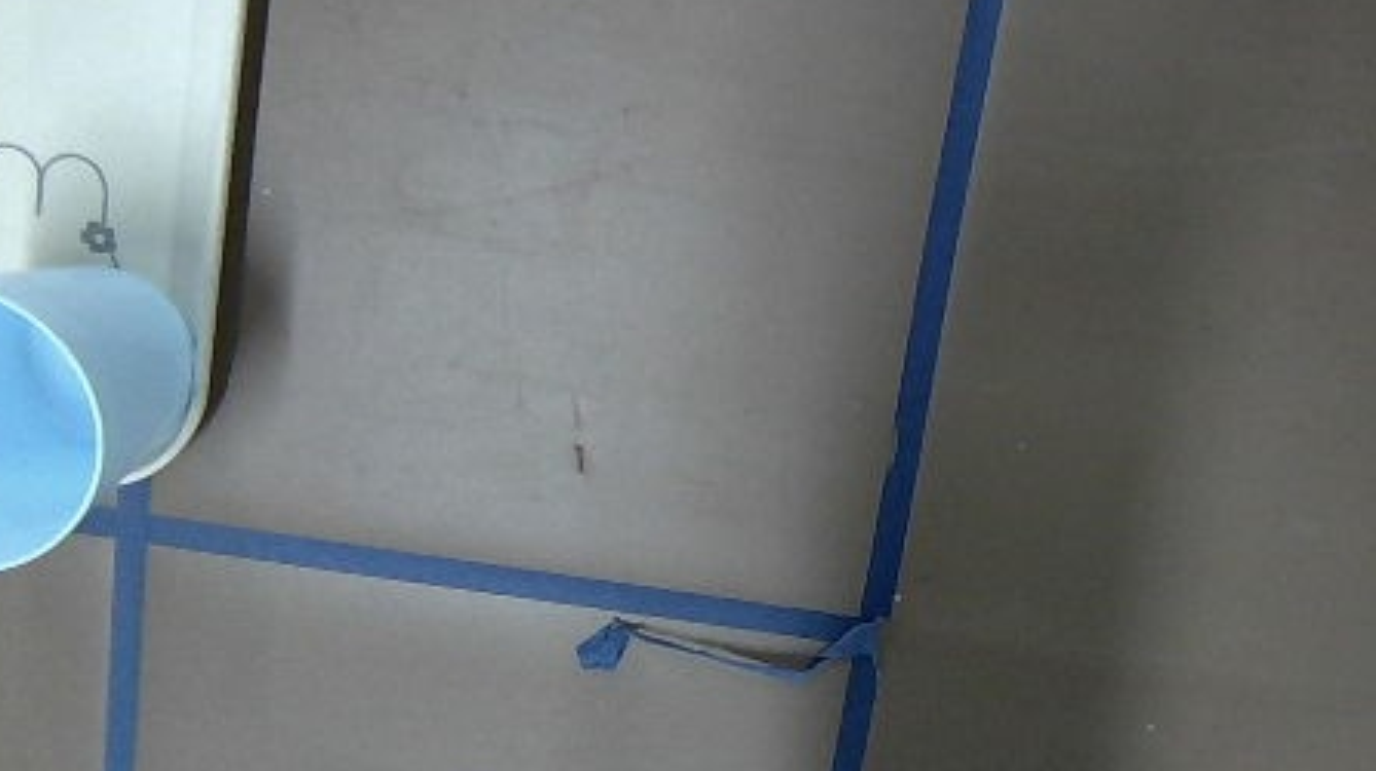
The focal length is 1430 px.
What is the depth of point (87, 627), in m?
0.464
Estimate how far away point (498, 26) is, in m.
0.426
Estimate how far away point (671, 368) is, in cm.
44.9
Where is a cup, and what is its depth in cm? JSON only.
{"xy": [23, 390], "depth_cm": 43.5}
